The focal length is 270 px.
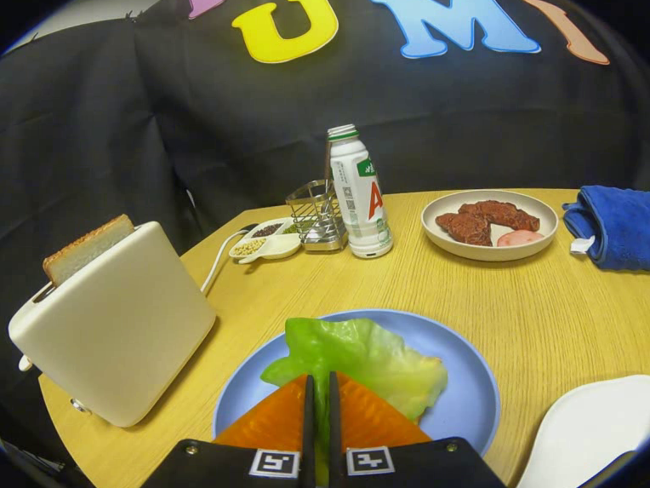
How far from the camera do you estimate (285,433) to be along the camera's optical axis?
0.252ft

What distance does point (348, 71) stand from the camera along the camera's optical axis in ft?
1.742

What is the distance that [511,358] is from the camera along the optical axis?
170 millimetres

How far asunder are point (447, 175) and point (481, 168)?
0.088 m

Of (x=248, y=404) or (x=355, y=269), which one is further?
(x=355, y=269)

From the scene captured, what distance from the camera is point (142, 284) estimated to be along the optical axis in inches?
9.01

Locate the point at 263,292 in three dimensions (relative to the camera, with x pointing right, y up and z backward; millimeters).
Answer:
(-88, -79, -381)

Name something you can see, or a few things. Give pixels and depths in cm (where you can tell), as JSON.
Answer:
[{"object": "cream toaster", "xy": [124, 331], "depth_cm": 19.6}, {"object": "white bottle", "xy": [360, 195], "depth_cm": 34.6}, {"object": "light green lettuce leaf", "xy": [362, 357], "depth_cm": 15.1}, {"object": "white tray", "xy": [588, 433]}, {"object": "wire holder", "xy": [316, 216]}, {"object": "folded blue towel", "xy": [626, 227]}]

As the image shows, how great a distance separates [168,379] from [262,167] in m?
0.672

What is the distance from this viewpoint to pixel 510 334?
0.193 metres

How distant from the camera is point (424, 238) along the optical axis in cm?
40.1

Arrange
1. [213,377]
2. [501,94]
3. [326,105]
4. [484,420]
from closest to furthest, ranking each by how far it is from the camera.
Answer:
[484,420] < [213,377] < [501,94] < [326,105]

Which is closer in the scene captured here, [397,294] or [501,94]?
[397,294]

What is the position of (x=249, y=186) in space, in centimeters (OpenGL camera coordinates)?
(-22.8, 20.2, -80.1)

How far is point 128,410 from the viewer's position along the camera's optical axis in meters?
0.165

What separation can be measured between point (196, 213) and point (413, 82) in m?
0.868

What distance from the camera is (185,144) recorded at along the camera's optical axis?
0.790m

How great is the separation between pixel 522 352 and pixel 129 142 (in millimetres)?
1093
